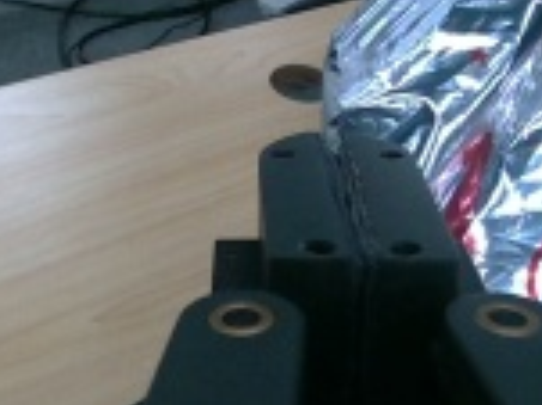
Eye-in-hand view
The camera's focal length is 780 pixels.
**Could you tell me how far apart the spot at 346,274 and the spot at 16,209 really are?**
My estimate is 39.3 cm.

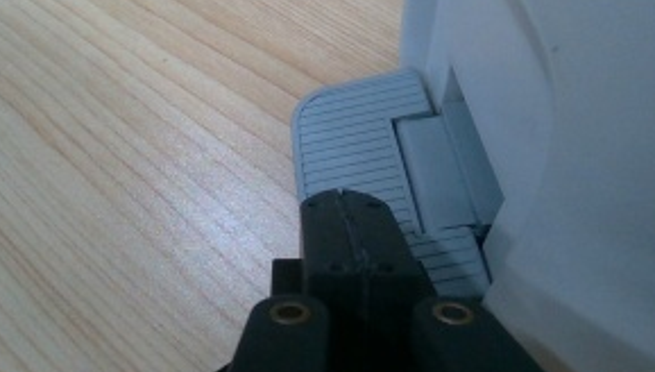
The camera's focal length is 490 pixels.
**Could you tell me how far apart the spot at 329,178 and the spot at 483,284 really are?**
My estimate is 4.9 cm.

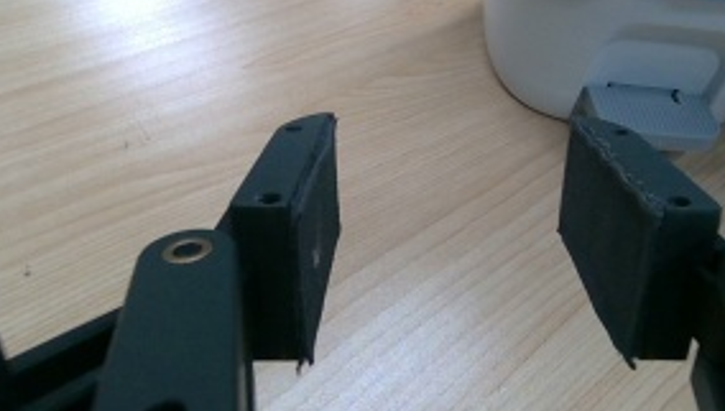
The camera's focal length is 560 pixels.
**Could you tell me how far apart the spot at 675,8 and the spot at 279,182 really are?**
My estimate is 24.3 cm.

